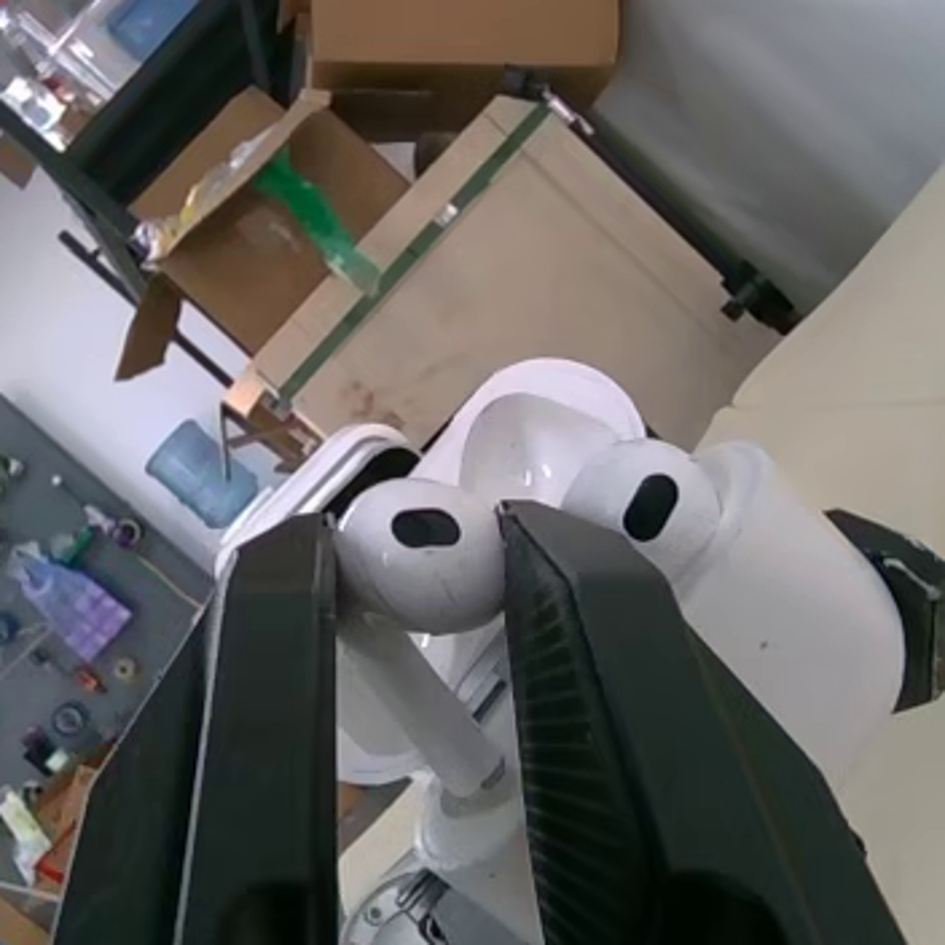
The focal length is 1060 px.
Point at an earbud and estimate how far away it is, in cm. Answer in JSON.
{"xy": [648, 489], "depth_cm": 11.8}
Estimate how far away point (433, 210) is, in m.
1.003
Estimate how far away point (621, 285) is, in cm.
102.6
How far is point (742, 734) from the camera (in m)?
0.067
